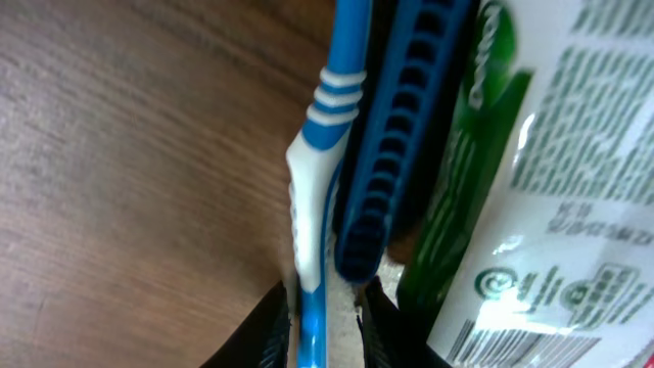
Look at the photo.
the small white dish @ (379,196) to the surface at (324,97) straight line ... no small white dish in this image
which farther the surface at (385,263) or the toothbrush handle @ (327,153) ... the surface at (385,263)
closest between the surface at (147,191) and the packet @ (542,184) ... the packet @ (542,184)
